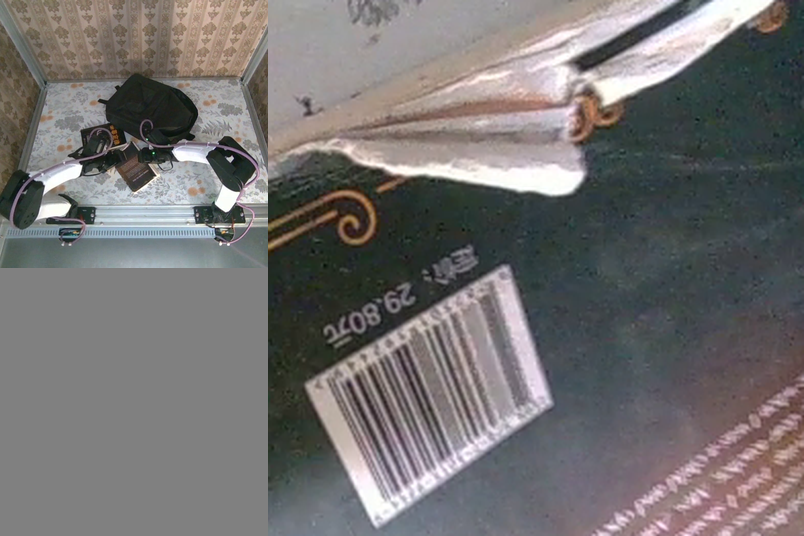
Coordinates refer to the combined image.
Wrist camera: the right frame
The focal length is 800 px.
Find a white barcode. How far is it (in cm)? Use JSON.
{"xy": [428, 387], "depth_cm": 10.1}
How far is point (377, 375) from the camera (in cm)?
9.6
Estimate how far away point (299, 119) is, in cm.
9.6
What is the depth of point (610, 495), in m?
0.12
